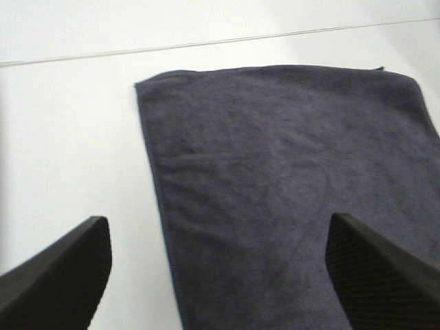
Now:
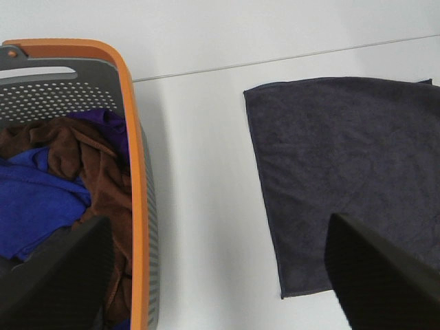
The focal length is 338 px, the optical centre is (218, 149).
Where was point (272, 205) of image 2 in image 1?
[179, 255]
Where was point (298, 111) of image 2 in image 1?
[216, 108]
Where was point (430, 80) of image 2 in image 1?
[381, 68]
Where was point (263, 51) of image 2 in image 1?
[164, 35]
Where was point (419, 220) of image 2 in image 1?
hidden
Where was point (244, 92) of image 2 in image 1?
[135, 85]
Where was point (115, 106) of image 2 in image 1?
out of view
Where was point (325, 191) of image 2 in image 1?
[264, 223]
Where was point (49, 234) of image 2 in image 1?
out of view
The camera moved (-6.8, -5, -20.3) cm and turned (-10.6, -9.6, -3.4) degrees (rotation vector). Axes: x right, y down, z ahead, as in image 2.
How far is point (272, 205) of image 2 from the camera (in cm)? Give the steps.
Same point in image 1: (179, 255)
Lens distortion: small
With the camera's turn undone = (179, 255) rotated by (10.6, 9.6, 3.4) degrees = (232, 188)
Shift in x = 232 − 272 = -40 px
Pixels from centre = 232 − 218 = 14 px
Depth = (focal length × move right − pixels from centre × move ahead) ÷ shift = (338 × (-6.8) − 14 × (-20.3)) ÷ (-40) = (-2298.4 − (-284.2)) ÷ (-40) = -2014.2 ÷ (-40) = 50.4 cm
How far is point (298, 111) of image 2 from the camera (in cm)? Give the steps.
Same point in image 1: (216, 108)
Lens distortion: small
With the camera's turn undone = (216, 108) rotated by (10.6, 9.6, 3.4) degrees = (279, 43)
Shift in y = 43 − 111 = -68 px
Pixels from centre = 43 − 149 = -106 px
Depth = (focal length × move down − pixels from centre × move ahead) ÷ shift = (338 × (-5) − (-106) × (-20.3)) ÷ (-68) = (-1690 − 2151.8) ÷ (-68) = -3841.8 ÷ (-68) = 56.5 cm
